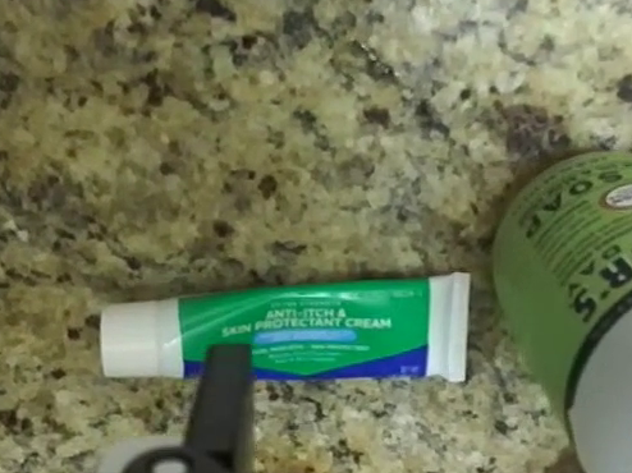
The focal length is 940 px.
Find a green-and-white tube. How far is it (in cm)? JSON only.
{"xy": [308, 329], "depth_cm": 29.5}
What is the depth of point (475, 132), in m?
0.287
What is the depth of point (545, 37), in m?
0.277
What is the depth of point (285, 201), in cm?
29.2
